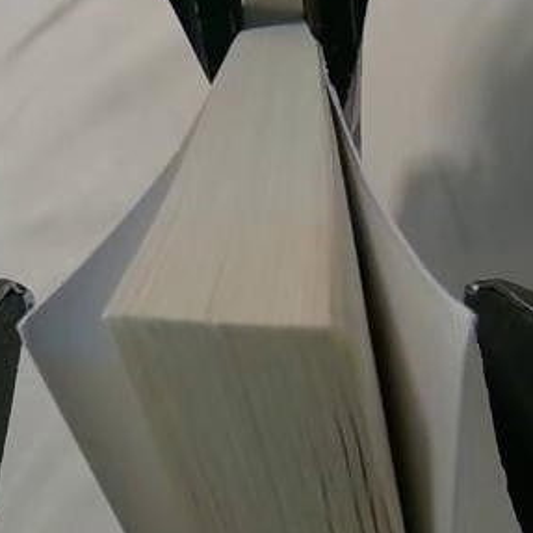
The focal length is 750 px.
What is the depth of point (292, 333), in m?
0.067
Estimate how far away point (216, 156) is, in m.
0.101
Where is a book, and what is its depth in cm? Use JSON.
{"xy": [249, 359], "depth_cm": 6.9}
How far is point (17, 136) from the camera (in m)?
0.623
